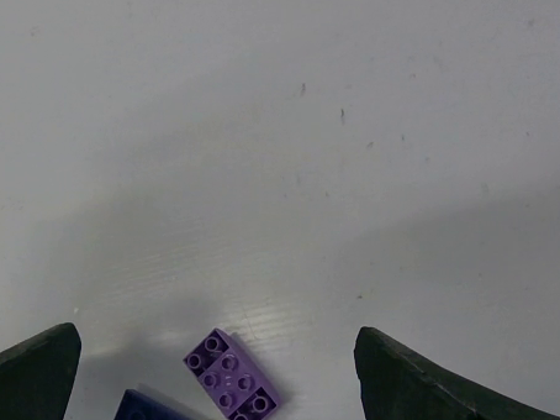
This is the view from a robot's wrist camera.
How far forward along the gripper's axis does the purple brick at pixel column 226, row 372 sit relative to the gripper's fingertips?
7.0 centimetres

